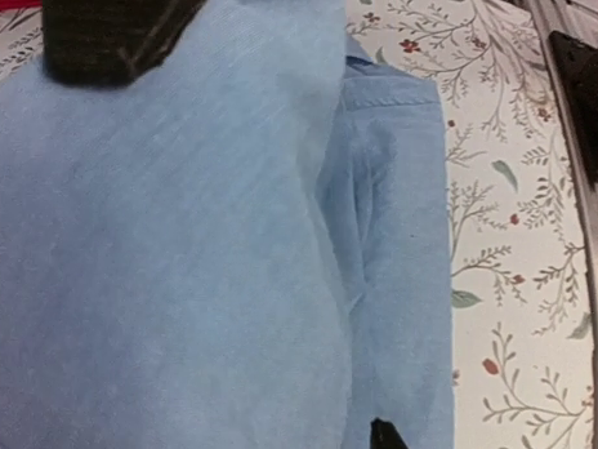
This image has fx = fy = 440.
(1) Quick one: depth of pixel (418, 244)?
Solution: 9.4 inches
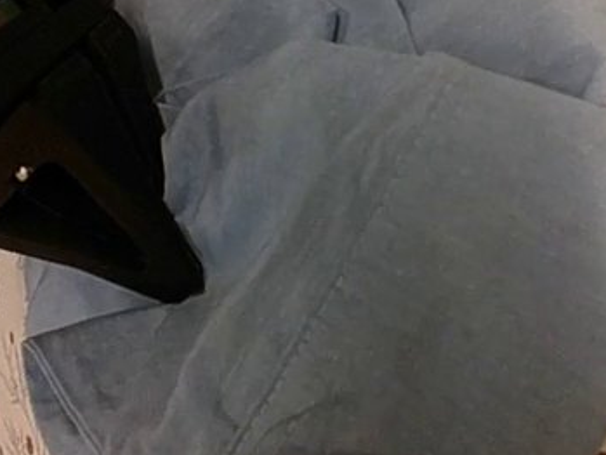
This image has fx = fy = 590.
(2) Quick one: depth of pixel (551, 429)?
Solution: 3.8 inches
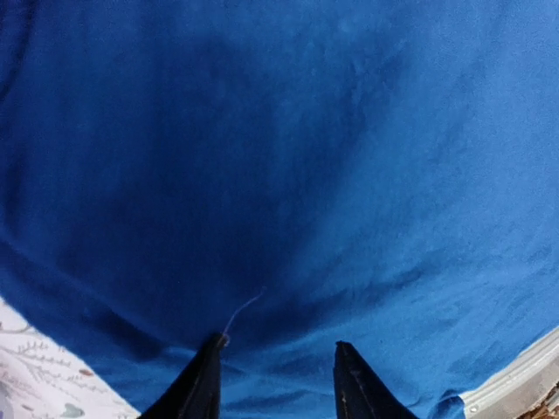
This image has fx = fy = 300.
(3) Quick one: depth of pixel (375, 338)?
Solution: 4.5 inches
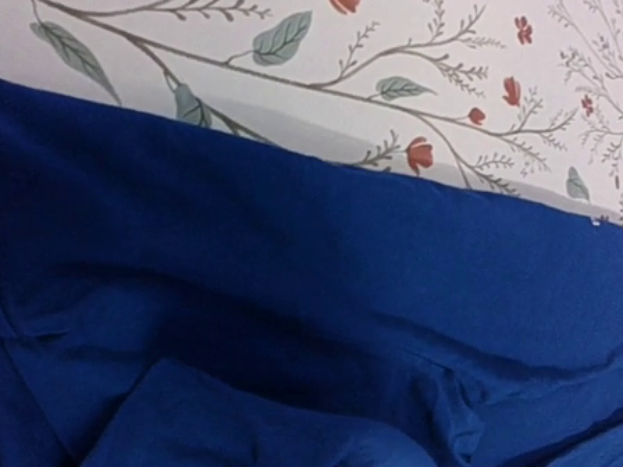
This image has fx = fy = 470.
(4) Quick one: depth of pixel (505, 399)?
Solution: 9.2 inches
